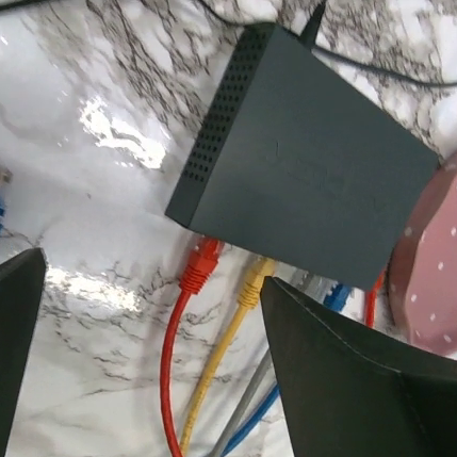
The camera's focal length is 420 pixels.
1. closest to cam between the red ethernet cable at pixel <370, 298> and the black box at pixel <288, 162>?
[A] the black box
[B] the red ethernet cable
[A]
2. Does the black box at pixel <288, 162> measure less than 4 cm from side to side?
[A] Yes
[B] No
[B]
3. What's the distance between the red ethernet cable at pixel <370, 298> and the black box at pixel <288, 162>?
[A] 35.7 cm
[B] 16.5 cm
[B]
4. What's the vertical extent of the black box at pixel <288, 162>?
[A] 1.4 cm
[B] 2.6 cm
[B]
